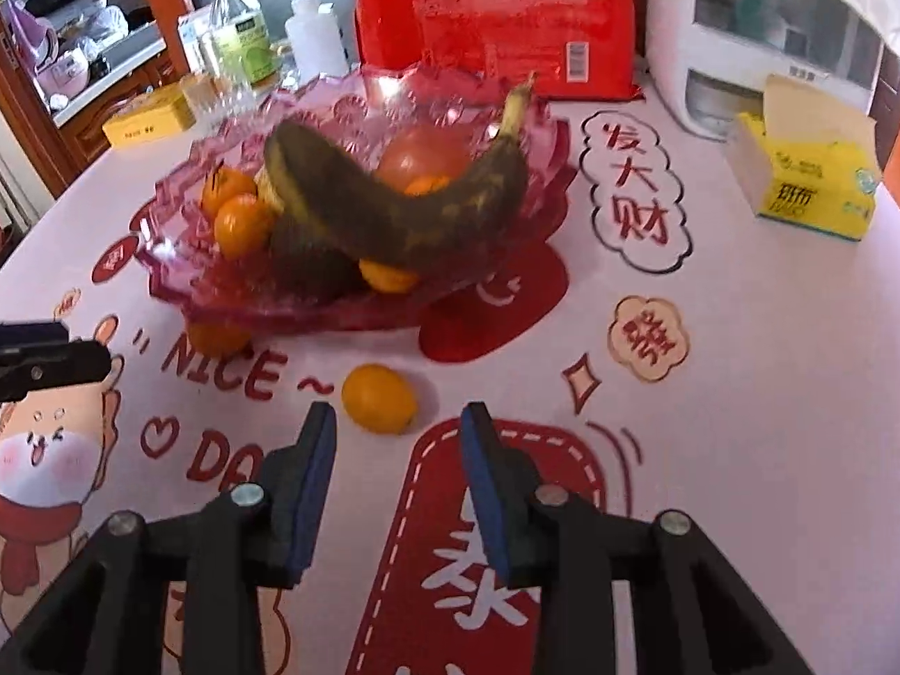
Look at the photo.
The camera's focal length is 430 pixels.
the small round orange citrus fruit seen at x=378, y=396 depth (from camera) (mm) = 185
true width of the small round orange citrus fruit seen at x=378, y=396 (mm) = 35
range to the yellow tissue box seen at x=157, y=114 (mm) = 490
